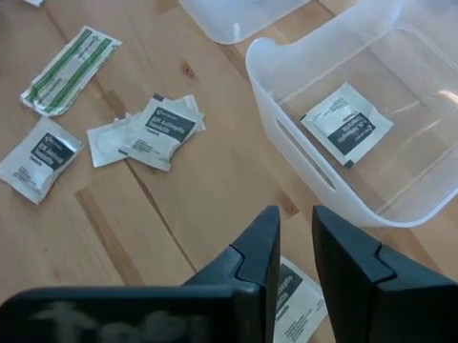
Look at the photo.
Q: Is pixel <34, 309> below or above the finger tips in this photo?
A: In the photo, pixel <34, 309> is below the finger tips.
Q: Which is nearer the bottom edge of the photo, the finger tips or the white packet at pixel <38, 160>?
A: The finger tips are closer to the bottom edge than the white packet at pixel <38, 160>.
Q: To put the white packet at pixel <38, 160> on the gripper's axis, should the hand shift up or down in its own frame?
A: Move down.
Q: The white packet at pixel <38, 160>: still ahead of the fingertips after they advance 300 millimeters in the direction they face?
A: No
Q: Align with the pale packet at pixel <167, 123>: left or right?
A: I'd say left.
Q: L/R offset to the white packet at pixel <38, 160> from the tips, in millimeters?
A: It's 193 millimeters left.
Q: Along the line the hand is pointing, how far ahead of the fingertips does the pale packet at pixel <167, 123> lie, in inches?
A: 6.0 inches in the pointing direction.
